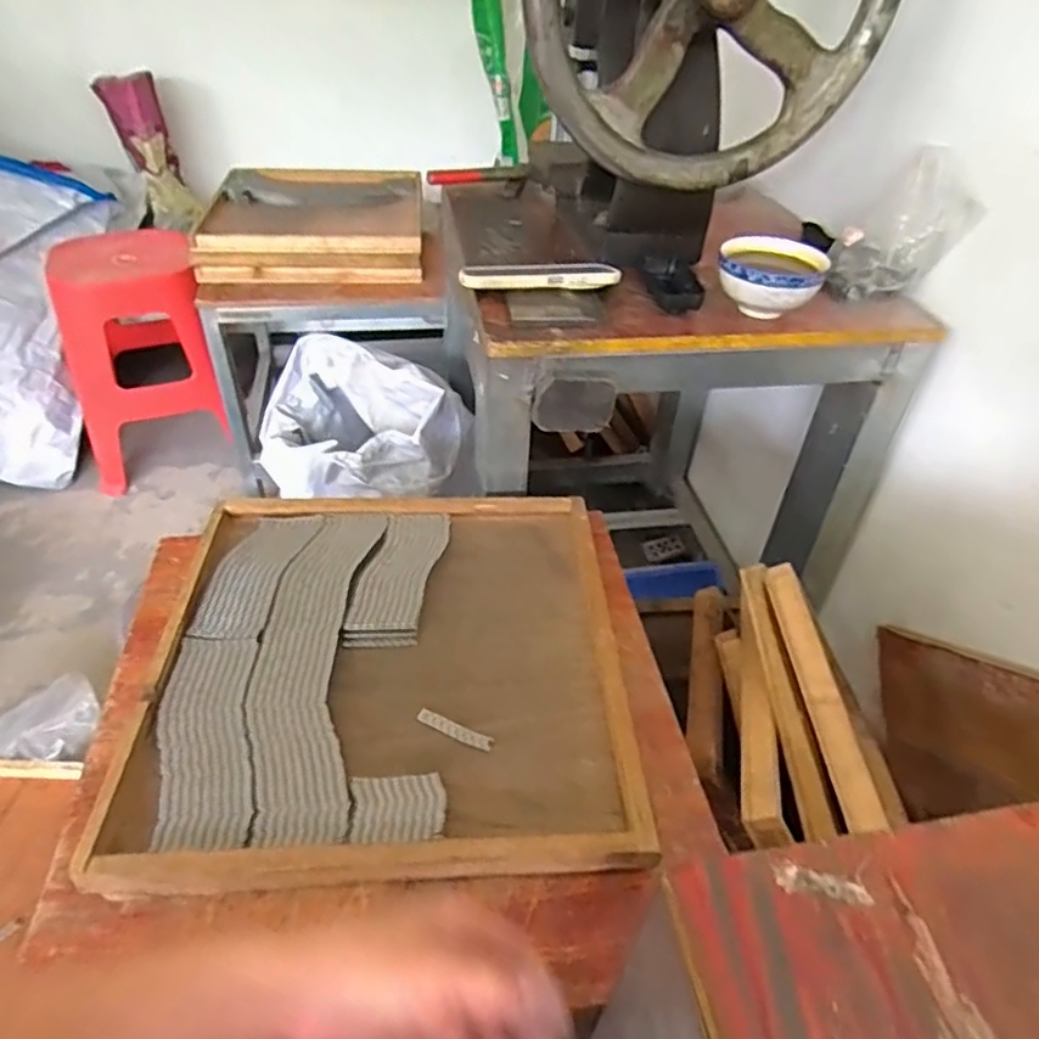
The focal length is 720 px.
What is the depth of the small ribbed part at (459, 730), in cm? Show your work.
Edge pixels: (417, 713), (492, 748)
True span ≈ 6.8 cm
Apparent span = √((492 − 417)² + (748 − 713)²) = 83 px
Depth = focal length × true span / apparent span = 720 × 6.8 / 83 = 59.0 cm
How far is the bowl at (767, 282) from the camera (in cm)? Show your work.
Edge pixels: (718, 266), (831, 266)
True span ≈ 12.0 cm
Apparent span = 831 − 718 = 113 px
Depth = focal length × true span / apparent span = 720 × 12.0 / 113 = 76.5 cm
